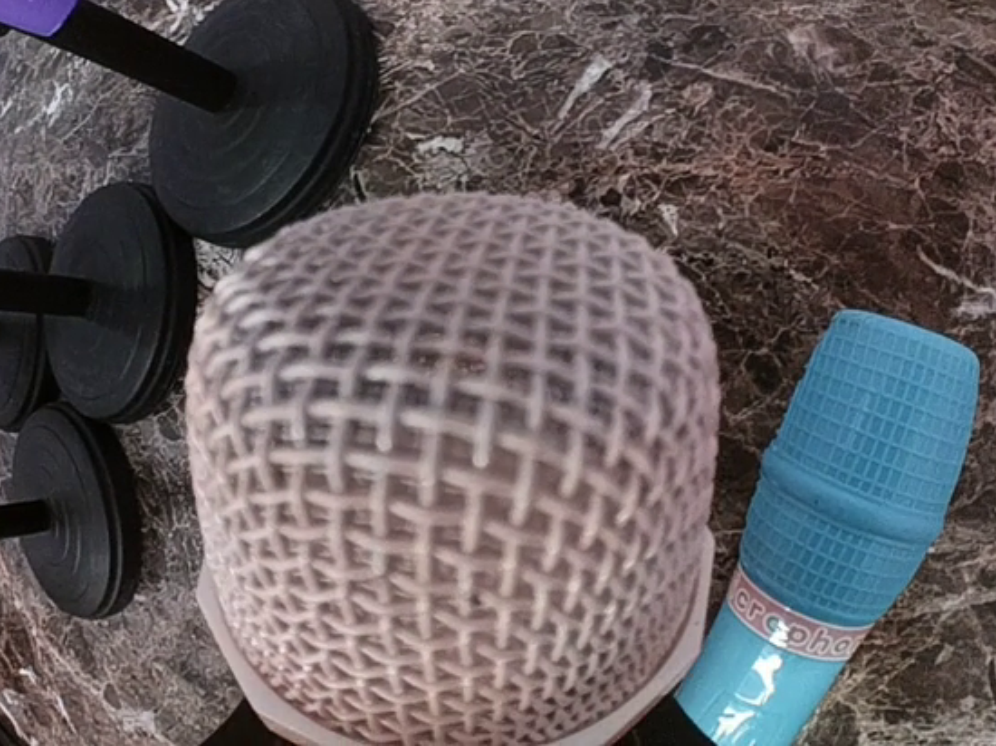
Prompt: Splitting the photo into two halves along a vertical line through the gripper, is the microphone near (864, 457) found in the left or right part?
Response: Right.

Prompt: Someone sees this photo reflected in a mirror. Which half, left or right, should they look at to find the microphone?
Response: Left.

